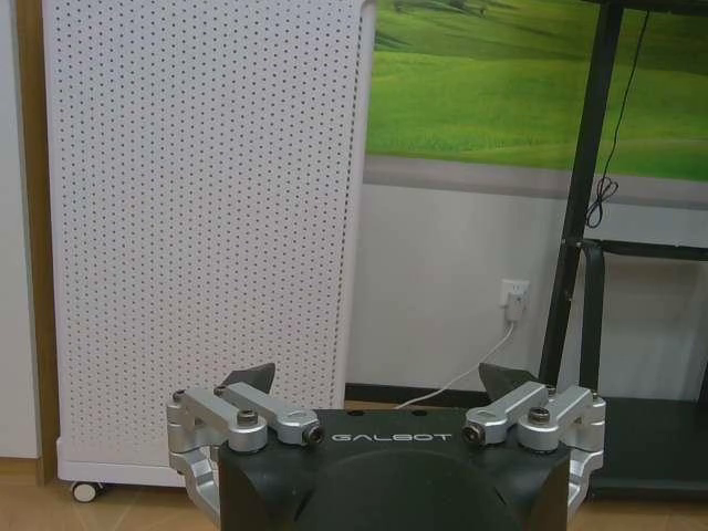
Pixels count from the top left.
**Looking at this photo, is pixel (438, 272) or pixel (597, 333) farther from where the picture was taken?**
pixel (438, 272)

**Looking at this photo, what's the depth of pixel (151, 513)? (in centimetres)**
88 cm

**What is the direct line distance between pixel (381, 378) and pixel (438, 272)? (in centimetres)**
39 cm

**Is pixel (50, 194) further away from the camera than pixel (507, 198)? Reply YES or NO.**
NO

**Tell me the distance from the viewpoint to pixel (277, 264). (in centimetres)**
80 cm

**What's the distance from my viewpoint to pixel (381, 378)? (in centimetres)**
141 cm

